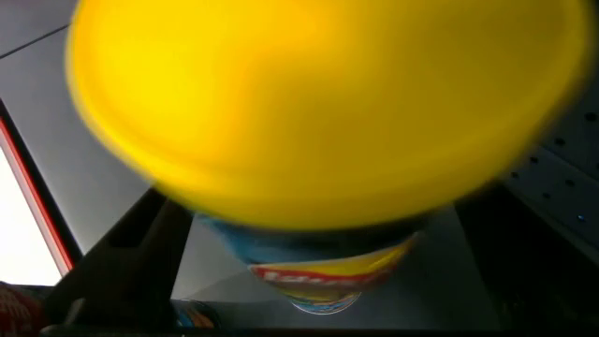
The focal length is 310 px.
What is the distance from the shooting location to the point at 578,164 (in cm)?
19.8

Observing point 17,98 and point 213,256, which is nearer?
point 213,256

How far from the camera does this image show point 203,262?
228mm

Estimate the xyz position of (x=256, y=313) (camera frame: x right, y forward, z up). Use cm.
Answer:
(-2.6, 20.7, -9.6)

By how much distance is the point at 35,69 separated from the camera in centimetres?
35.1

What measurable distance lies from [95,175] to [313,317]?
0.223 metres

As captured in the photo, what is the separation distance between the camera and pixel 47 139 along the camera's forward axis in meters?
0.297

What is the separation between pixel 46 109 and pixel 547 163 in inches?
17.74

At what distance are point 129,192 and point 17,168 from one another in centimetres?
12.0

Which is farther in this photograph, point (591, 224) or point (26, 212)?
point (26, 212)

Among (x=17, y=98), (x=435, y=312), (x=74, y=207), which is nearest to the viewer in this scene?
(x=435, y=312)

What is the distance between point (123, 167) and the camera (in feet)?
0.909

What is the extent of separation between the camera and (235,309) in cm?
20.9

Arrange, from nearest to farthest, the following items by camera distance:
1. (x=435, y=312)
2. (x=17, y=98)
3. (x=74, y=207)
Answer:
(x=435, y=312) → (x=74, y=207) → (x=17, y=98)

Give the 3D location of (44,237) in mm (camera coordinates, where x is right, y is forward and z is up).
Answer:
(-205, 251, -54)

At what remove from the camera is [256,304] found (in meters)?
0.210

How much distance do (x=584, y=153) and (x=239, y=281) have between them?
0.242 meters

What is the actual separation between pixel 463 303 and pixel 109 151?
1.042ft

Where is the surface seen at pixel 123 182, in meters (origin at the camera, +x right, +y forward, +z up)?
(-0.152, 0.269, -0.010)

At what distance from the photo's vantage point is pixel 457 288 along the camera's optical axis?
8.14 inches

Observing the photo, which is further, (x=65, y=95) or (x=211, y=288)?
(x=65, y=95)

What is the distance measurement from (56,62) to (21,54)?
0.052 metres

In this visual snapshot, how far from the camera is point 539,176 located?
22.0cm
